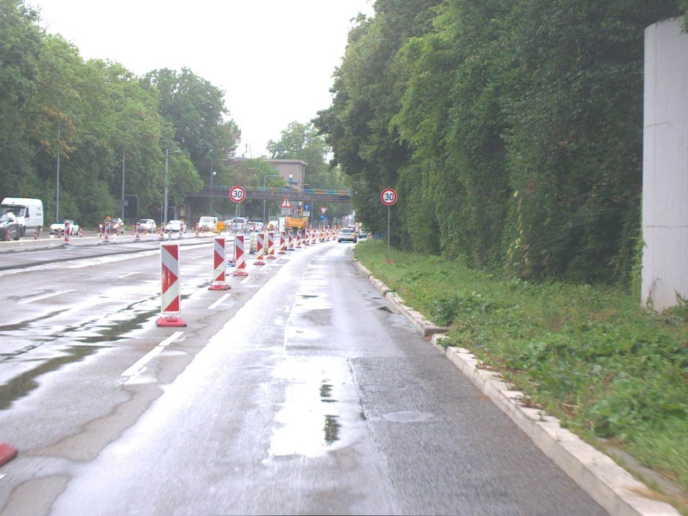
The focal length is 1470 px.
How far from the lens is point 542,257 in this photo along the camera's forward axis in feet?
107

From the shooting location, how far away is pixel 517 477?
9.31 metres

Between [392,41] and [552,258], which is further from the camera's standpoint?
[392,41]

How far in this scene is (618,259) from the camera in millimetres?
32224

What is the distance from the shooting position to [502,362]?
15394 mm

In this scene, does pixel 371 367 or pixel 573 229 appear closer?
pixel 371 367

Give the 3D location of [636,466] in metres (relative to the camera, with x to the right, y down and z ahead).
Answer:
(1.78, 1.26, 9.01)

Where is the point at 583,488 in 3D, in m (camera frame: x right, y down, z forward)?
(1.45, 1.38, 8.92)

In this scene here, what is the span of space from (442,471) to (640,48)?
19327mm

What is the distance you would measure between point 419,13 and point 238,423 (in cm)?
4588

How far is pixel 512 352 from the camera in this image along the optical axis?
16.1 meters

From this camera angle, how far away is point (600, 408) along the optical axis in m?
11.3

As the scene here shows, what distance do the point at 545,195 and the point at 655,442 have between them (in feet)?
76.6

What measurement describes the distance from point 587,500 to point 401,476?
1404 millimetres

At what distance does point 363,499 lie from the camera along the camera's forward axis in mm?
8580

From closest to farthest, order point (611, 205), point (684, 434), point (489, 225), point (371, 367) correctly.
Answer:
point (684, 434) < point (371, 367) < point (611, 205) < point (489, 225)

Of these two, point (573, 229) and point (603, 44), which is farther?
point (573, 229)

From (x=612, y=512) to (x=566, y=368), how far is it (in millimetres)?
6049

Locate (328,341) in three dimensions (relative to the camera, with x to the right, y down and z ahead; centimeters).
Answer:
(-21, 111, 1970)

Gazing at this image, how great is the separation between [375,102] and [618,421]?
65.3m

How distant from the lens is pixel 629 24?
89.4ft

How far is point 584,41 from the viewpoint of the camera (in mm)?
30358

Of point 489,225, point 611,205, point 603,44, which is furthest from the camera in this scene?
point 489,225
